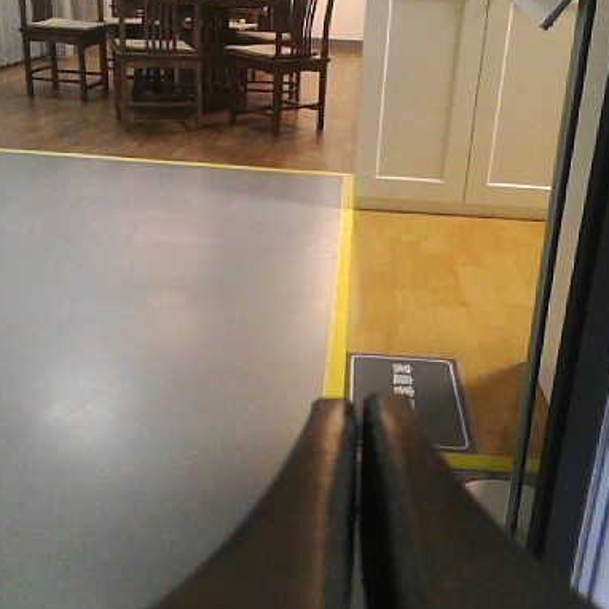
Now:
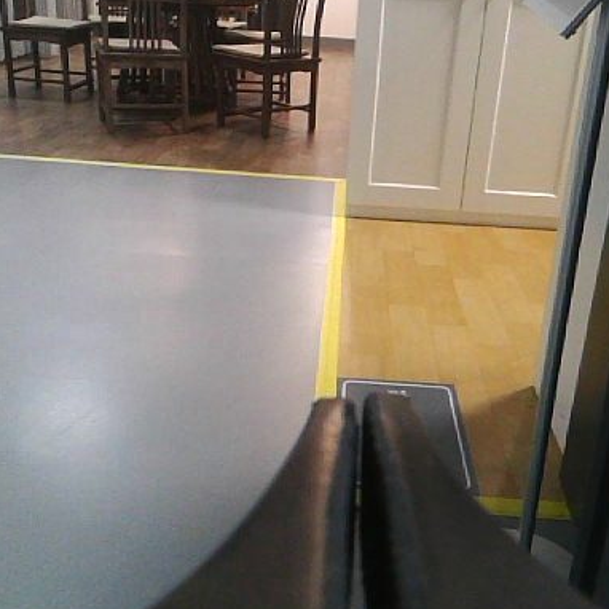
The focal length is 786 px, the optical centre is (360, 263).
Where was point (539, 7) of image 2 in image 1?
[526, 5]
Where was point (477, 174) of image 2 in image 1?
[479, 168]
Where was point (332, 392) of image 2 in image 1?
[341, 368]
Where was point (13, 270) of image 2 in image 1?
[40, 255]
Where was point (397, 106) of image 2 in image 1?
[403, 102]
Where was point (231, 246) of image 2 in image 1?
[245, 235]
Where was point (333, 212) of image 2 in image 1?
[342, 205]
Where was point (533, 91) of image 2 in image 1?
[533, 88]
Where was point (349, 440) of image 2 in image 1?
on the gripper
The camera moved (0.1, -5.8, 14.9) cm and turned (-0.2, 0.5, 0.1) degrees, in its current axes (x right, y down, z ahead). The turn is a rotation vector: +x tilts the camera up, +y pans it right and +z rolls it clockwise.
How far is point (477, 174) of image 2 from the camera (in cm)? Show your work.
Same point in image 1: (479, 168)
Lens distortion: small
Without the rotation = (479, 168) rotated by (0.2, -0.5, -0.1) degrees = (472, 165)
Shift in y = 165 - 174 = -9 px, too small to triangulate
Estimated depth ≈ 330.8 cm
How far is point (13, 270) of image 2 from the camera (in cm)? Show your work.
Same point in image 1: (40, 255)
Lens distortion: small
Without the rotation = (40, 255) rotated by (0.2, -0.5, -0.1) degrees = (32, 253)
Shift in x = 32 - 13 = 19 px
Pixels from centre = 32 - 360 = -328 px
Depth = (focal length · move right - pixels from centre · move ahead) / shift = (786 · 0.1 - (-328) · 14.9) / 19 = (78.6 - (-4887.2)) / 19 = 4965.8 / 19 = 261.4 cm
